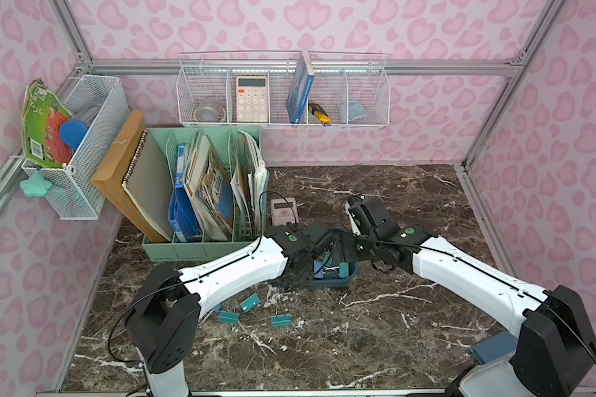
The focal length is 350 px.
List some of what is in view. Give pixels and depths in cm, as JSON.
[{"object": "grey spiral notebook", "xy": [150, 188], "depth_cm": 86.6}, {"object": "clear tape roll", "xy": [204, 112], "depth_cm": 97.8}, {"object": "mint star hook", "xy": [36, 185], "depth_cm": 64.0}, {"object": "white mesh side basket", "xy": [79, 188], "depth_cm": 73.6}, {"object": "blue round disc", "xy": [72, 132], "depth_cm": 77.1}, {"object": "blue book in basket", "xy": [303, 78], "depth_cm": 86.9}]
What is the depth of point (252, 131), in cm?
95.6
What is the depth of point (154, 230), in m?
0.954
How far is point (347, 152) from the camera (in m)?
1.233
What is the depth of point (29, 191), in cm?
63.2
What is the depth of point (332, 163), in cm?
123.8
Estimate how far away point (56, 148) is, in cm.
75.5
